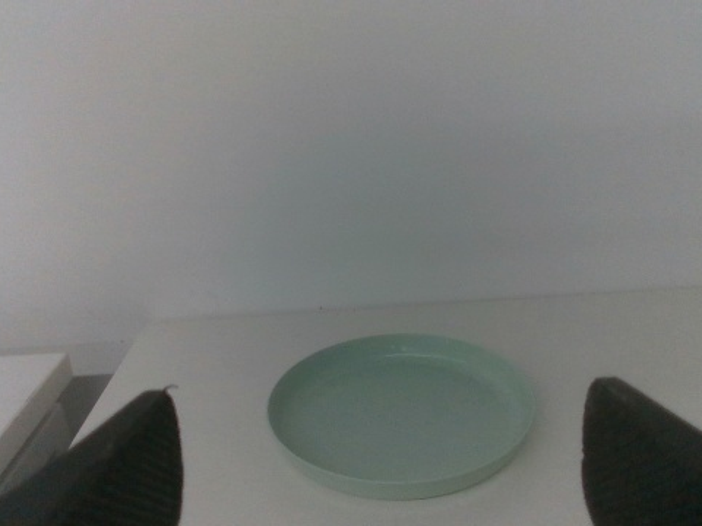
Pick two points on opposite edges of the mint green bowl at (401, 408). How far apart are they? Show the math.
True size ~ 18.1 cm
Edges: (269, 417), (533, 417)
Size in pixels = 533 - 269 = 264 px
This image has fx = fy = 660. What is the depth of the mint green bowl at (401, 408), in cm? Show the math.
Distance = focal length * true size / size in pixels = 660 * 18.1 / 264 = 45.3 cm
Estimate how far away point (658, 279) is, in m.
0.657
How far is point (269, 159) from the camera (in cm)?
59.5
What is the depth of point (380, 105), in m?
0.581
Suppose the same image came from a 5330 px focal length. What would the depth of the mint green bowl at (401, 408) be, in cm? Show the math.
Distance = focal length * true size / size in pixels = 5330 * 18.1 / 264 = 365.4 cm
